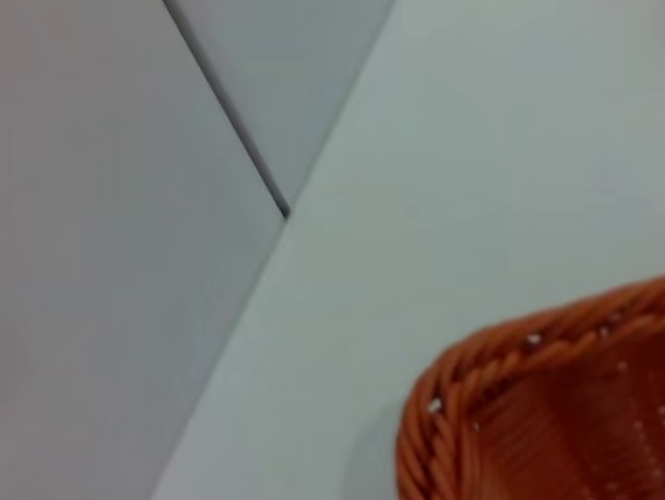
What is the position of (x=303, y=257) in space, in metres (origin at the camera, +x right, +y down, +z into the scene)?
(-0.012, 0.003, 0.421)

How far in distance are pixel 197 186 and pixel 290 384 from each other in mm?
88

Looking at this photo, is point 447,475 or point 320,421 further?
point 320,421

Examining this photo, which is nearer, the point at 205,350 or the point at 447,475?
the point at 447,475

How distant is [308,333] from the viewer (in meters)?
0.402

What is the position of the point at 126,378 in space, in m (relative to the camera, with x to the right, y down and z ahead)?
(-0.072, 0.045, 0.351)

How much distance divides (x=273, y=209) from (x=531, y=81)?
123 mm

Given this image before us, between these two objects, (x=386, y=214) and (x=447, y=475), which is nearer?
(x=447, y=475)

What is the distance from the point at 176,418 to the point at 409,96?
175 millimetres

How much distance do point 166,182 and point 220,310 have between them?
0.075 meters

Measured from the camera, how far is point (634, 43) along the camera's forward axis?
0.432 m

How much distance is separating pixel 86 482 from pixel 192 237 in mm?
94

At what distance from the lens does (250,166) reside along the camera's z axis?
1.292 feet

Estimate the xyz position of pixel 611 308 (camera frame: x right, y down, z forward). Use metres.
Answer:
(0.074, 0.016, 0.272)

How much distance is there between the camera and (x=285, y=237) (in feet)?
1.407

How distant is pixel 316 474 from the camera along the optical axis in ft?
1.221

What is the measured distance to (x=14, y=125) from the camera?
269mm

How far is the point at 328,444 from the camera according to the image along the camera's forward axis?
1.236ft

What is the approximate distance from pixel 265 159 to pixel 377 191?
2.07 inches

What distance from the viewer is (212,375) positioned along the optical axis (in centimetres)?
40.4

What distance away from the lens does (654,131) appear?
40.7 centimetres
